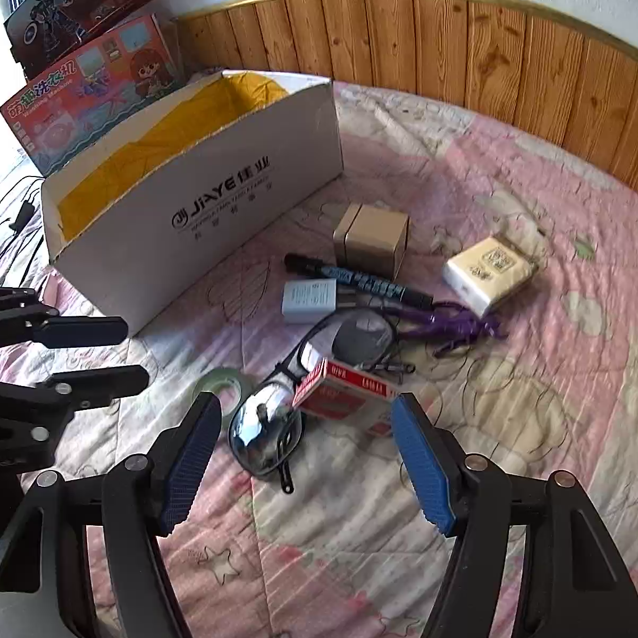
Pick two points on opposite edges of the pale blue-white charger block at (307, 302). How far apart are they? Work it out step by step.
Physical size ~ 4.4 cm
Edges: (282, 303), (338, 301)
Size in the image = sqrt((338 - 282)**2 + (303 - 301)**2) = 56 px
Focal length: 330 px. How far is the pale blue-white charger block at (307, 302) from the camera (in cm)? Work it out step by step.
Distance from the camera = focal length * physical size / size in the image = 330 * 4.4 / 56 = 25.9 cm
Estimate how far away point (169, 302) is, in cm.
30.1
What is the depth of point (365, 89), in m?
0.505
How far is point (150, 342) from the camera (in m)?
0.283
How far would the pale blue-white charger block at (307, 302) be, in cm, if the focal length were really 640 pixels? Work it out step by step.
Distance from the camera = focal length * physical size / size in the image = 640 * 4.4 / 56 = 50.3 cm
